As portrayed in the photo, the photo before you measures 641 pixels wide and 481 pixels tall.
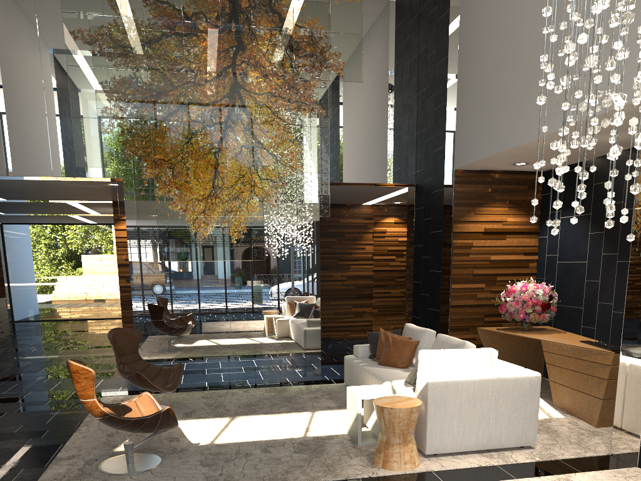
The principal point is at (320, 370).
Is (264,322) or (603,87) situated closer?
(603,87)

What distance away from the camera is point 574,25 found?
15.5 ft

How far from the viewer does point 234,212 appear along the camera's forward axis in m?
7.05

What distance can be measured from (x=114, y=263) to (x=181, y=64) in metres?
10.6

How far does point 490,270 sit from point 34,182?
262 inches

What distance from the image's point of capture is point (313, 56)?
6888mm

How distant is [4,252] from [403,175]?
12.6 metres

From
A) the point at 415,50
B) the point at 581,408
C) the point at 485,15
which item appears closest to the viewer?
the point at 581,408

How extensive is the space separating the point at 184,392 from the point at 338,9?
5.24 m

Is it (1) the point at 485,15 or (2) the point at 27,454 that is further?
(1) the point at 485,15

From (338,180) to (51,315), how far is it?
11.6m

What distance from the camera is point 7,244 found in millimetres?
15507

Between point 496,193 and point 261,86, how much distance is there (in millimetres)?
3376

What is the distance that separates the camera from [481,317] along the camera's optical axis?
7.56 m

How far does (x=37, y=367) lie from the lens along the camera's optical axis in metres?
8.72

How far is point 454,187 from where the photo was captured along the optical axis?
7144mm

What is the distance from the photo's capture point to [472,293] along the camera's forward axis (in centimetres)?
747

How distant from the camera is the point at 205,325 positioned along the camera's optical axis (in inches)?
321

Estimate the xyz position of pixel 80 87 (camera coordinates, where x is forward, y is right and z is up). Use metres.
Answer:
(6.42, -2.86, 3.36)

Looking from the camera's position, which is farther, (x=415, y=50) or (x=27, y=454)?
(x=415, y=50)

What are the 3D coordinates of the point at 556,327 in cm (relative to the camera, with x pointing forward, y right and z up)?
(723, 316, 58)

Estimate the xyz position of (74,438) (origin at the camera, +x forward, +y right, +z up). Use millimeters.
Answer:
(5129, -2335, -644)

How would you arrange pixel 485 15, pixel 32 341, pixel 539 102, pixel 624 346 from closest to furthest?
pixel 539 102 → pixel 624 346 → pixel 485 15 → pixel 32 341
